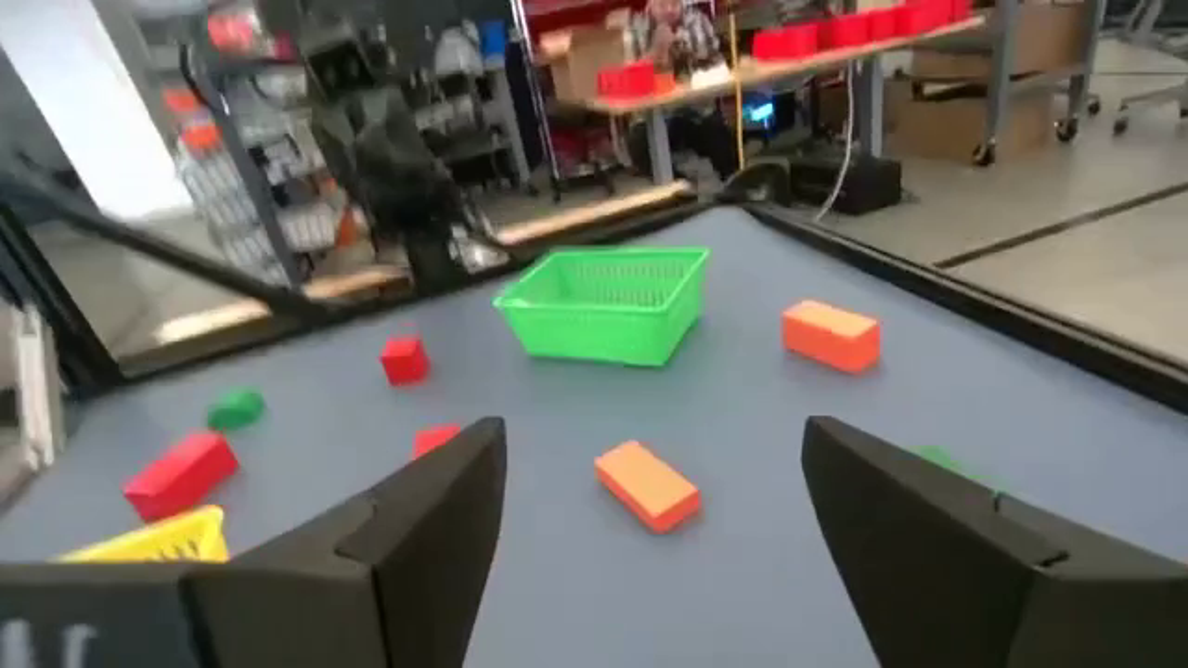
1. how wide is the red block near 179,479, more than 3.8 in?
No.
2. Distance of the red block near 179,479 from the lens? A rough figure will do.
16 in.
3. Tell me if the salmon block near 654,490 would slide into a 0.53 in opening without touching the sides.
No.
